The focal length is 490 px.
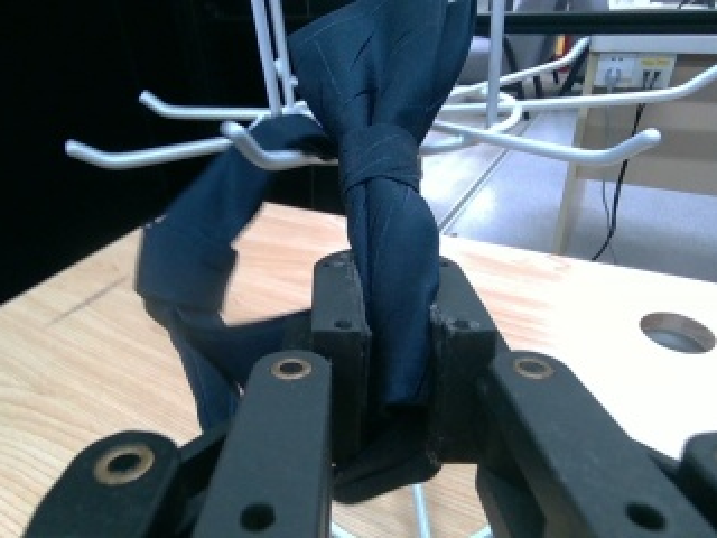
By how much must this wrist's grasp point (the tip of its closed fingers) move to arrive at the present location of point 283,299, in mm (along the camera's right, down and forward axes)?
(-73, 21, 323)

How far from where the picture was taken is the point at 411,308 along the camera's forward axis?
8.6cm

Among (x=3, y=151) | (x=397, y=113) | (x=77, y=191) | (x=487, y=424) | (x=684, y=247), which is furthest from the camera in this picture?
(x=684, y=247)

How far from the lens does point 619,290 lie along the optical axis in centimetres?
42.4

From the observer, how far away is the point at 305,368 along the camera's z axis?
0.233ft

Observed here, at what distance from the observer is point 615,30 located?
3.057 feet

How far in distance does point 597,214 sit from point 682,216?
52.3cm

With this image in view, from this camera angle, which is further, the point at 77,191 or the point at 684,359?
the point at 77,191

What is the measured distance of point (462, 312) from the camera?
0.268ft

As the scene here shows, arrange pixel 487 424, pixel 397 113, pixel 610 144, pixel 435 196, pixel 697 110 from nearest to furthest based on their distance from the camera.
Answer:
pixel 487 424 < pixel 397 113 < pixel 697 110 < pixel 610 144 < pixel 435 196

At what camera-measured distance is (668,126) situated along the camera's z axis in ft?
4.142

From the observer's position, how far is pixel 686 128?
1249mm

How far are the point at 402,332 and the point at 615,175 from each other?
1496mm

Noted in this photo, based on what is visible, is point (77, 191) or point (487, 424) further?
point (77, 191)

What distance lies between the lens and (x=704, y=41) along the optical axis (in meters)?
1.131

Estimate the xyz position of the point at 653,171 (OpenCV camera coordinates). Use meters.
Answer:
(0.795, -0.263, 1.331)

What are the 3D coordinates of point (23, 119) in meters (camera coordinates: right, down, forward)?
(-0.708, -0.315, 1.001)

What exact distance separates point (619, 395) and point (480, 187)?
197.7 centimetres

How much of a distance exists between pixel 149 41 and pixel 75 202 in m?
0.444

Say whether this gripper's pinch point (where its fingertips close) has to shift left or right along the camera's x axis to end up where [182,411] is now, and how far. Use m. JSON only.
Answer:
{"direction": "left", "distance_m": 0.126}

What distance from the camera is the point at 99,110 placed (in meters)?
1.133

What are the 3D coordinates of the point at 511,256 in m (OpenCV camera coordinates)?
(0.148, -0.012, 0.476)

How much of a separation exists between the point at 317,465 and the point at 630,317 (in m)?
0.404

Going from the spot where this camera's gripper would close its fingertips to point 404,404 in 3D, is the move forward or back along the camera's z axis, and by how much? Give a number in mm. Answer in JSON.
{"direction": "back", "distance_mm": 31}

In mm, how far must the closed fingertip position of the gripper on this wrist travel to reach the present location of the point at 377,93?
51

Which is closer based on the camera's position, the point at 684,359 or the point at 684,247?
the point at 684,359

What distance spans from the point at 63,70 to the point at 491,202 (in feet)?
5.217
